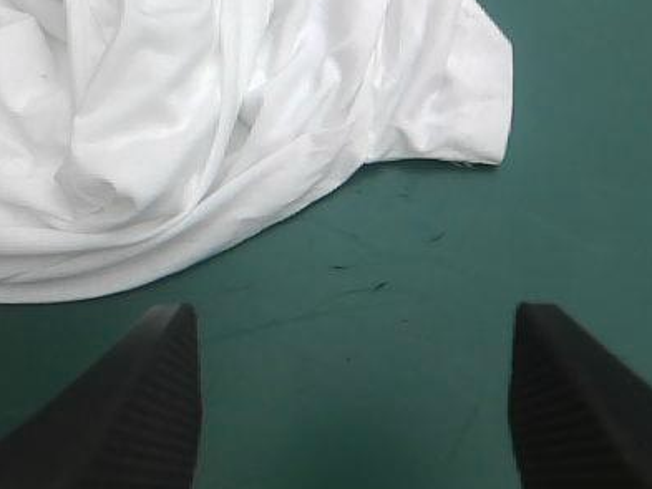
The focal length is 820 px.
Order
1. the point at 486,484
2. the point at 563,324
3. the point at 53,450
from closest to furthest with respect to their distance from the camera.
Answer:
the point at 53,450 → the point at 563,324 → the point at 486,484

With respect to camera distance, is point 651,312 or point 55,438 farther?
point 651,312

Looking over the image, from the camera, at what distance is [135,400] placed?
95mm

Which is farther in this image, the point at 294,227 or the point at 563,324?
the point at 294,227

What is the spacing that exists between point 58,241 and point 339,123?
0.127 metres

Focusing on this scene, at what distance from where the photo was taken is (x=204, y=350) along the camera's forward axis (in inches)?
13.73

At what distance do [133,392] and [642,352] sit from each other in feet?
0.964

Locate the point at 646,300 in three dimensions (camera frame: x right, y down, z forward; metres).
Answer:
(0.135, 0.023, 0.349)

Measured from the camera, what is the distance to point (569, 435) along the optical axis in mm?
98

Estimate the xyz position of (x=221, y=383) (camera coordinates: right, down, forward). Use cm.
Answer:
(-4.3, 5.6, 34.5)

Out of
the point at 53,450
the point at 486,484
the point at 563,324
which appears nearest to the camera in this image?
the point at 53,450

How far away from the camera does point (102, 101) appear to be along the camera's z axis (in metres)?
0.331

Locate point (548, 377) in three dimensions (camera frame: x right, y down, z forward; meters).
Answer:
(0.027, 0.016, 0.104)

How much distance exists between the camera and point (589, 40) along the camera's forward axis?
0.375 meters

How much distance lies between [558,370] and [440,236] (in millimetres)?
259

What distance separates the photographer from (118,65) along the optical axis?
12.99 inches

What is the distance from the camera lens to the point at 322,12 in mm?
374

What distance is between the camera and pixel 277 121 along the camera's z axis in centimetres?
35.5

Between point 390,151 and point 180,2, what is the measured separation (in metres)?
0.112

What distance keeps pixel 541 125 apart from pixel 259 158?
5.06 inches

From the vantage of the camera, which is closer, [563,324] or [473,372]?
[563,324]

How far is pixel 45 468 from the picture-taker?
0.265ft

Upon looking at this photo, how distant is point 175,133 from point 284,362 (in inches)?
4.12
